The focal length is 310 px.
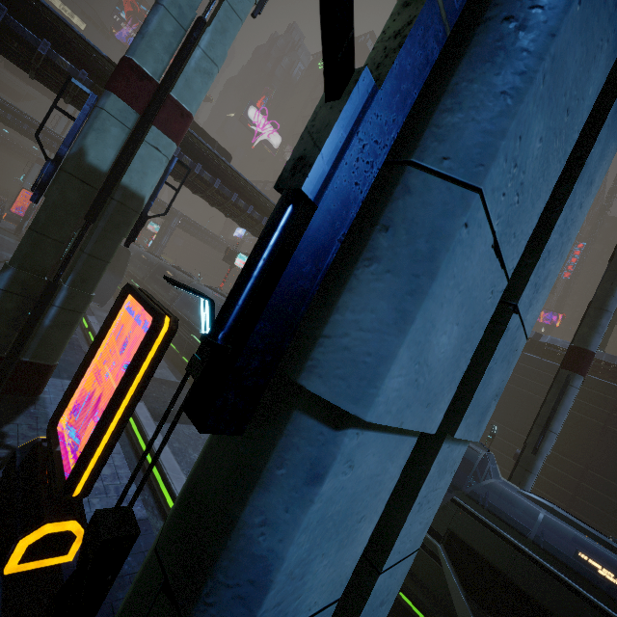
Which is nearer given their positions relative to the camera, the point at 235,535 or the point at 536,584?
the point at 235,535

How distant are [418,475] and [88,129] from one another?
11118mm

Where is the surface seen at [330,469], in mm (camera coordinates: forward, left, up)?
(1078, -76, -564)

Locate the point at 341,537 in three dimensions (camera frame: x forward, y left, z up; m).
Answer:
(1.32, -0.14, -0.98)

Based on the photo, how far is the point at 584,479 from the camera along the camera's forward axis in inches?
799

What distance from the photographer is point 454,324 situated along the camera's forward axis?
1301mm

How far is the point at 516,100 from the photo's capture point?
1.10 meters

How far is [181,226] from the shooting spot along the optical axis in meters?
46.7

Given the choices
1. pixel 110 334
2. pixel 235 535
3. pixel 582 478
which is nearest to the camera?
pixel 235 535

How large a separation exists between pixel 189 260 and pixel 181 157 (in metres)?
54.4

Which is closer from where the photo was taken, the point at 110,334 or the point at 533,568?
the point at 110,334

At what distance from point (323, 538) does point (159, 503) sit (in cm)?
1066

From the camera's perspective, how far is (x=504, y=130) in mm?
1094

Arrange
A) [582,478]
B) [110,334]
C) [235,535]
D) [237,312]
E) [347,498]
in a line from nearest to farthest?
1. [237,312]
2. [235,535]
3. [347,498]
4. [110,334]
5. [582,478]

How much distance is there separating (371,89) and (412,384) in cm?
105

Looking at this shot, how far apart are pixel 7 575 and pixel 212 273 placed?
188 feet

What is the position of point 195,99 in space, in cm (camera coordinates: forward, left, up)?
(988, 363, 668)

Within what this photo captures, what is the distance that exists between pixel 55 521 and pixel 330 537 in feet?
21.5

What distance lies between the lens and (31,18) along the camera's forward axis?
11.8m

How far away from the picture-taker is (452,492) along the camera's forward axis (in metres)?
10.2

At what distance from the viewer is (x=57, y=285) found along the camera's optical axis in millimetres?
8883

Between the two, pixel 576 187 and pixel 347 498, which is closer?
pixel 347 498

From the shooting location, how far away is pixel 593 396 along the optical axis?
21.4 metres
